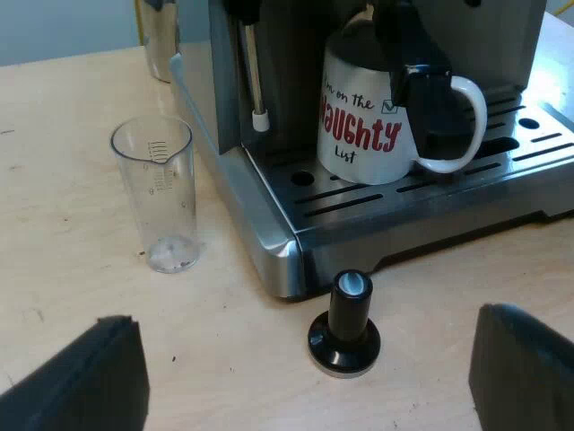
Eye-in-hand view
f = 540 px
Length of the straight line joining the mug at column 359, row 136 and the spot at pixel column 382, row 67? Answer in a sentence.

The vector from the mug at column 359, row 136 to the spot at pixel column 382, row 67 has a length of 5.2 cm.

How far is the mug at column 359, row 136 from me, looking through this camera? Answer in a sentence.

Relative to the camera, the mug at column 359, row 136 sits at a depth of 38.6 cm.

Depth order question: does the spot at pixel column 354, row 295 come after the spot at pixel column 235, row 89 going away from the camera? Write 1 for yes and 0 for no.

0

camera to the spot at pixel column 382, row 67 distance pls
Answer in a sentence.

From the look of it, the spot at pixel column 382, row 67 is 35.2 cm from the camera.

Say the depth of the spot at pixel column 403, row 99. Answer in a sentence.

The estimated depth of the spot at pixel column 403, row 99 from the camera is 26.7 cm.

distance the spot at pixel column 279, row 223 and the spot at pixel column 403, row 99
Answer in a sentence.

The spot at pixel column 403, row 99 lies at a distance from the spot at pixel column 279, row 223 of about 14.8 cm.

